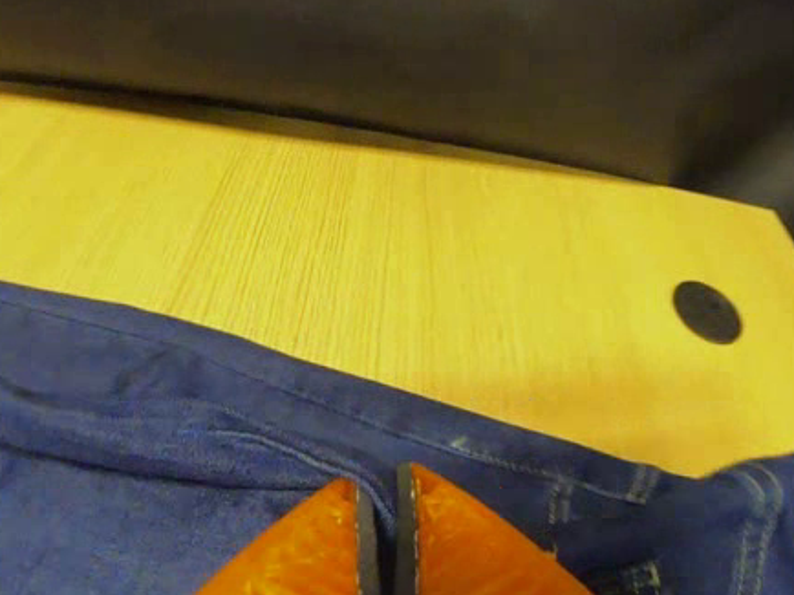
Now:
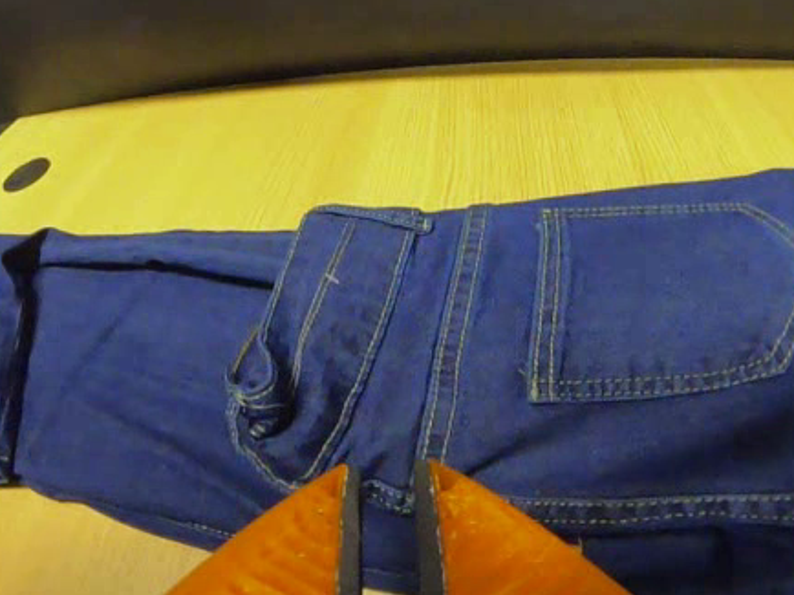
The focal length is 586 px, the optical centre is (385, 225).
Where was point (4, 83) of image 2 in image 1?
out of view
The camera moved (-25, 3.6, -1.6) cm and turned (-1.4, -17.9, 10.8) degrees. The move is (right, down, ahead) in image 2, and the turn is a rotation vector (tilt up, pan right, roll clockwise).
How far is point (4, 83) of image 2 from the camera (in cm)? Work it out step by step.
Same point in image 1: out of view, so can't triangulate
Depth by eye ~ 53.4 cm
